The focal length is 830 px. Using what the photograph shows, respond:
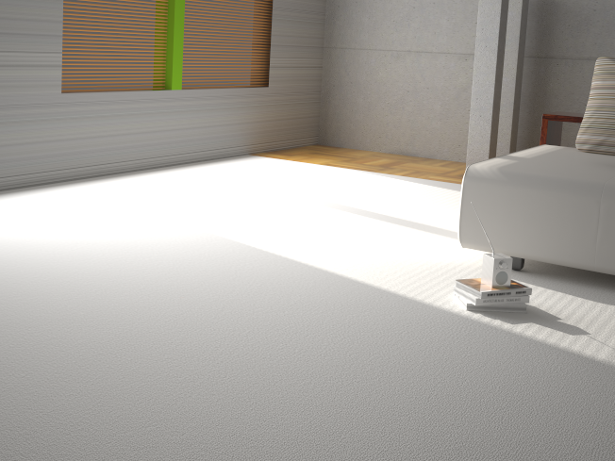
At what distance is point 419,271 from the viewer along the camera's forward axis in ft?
14.1

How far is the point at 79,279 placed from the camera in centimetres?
374

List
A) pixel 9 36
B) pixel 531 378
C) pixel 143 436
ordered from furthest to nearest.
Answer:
pixel 9 36 → pixel 531 378 → pixel 143 436

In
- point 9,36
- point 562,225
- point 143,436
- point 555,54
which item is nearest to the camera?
point 143,436

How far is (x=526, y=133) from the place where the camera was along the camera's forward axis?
8.19 metres

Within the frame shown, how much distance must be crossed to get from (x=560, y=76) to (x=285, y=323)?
5.50m

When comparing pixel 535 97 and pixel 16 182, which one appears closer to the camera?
pixel 16 182

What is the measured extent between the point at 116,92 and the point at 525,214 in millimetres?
3523

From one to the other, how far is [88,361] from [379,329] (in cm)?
116

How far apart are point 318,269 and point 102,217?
5.14ft

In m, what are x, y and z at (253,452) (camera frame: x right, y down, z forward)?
(-0.15, 0.60, 2.32)

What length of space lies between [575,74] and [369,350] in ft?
18.3

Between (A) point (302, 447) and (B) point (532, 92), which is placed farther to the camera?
(B) point (532, 92)

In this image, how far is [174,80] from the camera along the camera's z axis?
7012 mm

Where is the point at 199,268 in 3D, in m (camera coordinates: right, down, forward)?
(-0.53, 0.18, 4.06)

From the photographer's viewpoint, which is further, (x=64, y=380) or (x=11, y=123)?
(x=11, y=123)

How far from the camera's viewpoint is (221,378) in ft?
9.15

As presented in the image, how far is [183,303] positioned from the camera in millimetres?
3523

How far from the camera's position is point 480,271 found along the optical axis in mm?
4370

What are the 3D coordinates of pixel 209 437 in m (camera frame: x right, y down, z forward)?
(-0.27, 0.57, 2.38)

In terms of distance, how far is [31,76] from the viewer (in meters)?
5.66

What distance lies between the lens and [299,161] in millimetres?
7930

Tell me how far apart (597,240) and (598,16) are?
4.29 metres
